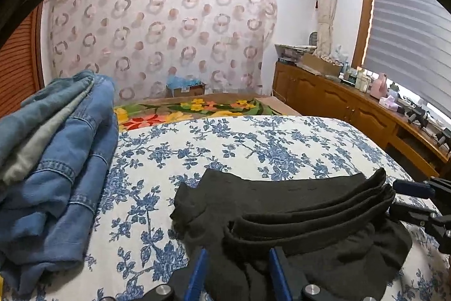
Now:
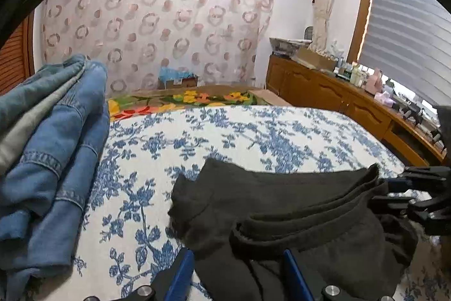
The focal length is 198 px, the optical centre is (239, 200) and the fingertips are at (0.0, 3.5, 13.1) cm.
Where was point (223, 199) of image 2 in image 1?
[220, 204]
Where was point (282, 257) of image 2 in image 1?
[268, 256]
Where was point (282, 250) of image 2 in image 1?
[269, 248]
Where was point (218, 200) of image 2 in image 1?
[215, 205]
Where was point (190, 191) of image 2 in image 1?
[191, 197]
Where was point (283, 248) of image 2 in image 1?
[270, 247]
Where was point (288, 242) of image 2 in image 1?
[277, 243]
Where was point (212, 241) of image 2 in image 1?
[208, 241]
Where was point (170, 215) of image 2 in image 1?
[172, 218]
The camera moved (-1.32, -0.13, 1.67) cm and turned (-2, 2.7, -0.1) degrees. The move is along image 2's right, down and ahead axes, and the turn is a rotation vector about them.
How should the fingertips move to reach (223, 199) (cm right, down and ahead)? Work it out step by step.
Match in image 1: (220, 204)
Lens distortion: too large to triangulate
Depth ≈ 15.1 cm
Right of the camera = (x - centre x) * depth / focal length = (223 - 239) * 15.1 / 198 = -1.2 cm
Down from the camera = (y - centre y) * depth / focal length = (199 - 200) * 15.1 / 198 = -0.1 cm
Offset = (right, down, depth) - fingertips = (-1.2, -0.1, 15.1) - (0.0, 3.5, 13.1) = (-1.2, -3.6, 2.0) cm
Between the fingers? no
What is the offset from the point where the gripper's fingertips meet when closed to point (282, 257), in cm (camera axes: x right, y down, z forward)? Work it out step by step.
Match in image 1: (268, 256)
Lens distortion: small
With the camera's turn undone = (268, 256) rotated by (2, -2.7, 0.1) degrees = (258, 248)
Shift in x = 258 - 282 = -24 px
Pixels from centre = 258 - 239 = 19 px
Depth = (focal length * move right - pixels from centre * move ahead) / shift = (198 * (-1.32) - 19 * 1.67) / (-24) = (-261.36 - 31.73) / (-24) = -293.09 / (-24) = 12.2 cm
Right of the camera ≈ 2.8 cm
Down from the camera ≈ 3.7 cm
Offset = (right, down, depth) - fingertips = (2.8, 3.7, 12.2) - (0.0, 3.5, 13.1) = (2.8, 0.2, -0.9) cm
Between the fingers? maybe
